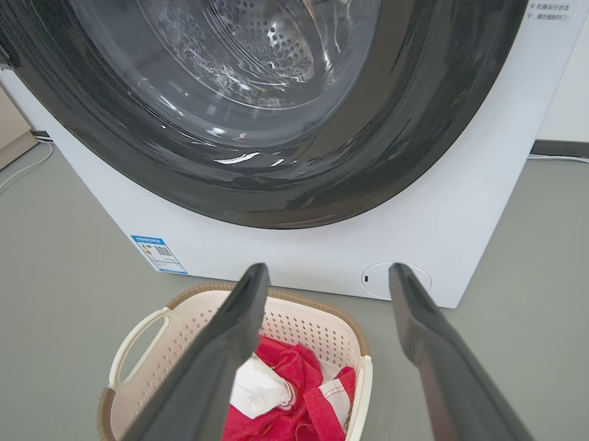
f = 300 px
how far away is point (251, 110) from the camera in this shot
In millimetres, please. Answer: Estimated at 368 millimetres.
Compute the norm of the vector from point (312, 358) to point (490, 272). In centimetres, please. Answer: approx 42.0 centimetres
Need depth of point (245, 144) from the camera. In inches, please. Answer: The camera is 14.8 inches from point (245, 144).
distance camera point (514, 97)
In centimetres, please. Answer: Roughly 27.3 centimetres.
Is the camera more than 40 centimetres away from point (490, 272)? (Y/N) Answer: Y
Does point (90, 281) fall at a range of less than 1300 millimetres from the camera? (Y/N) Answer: Y
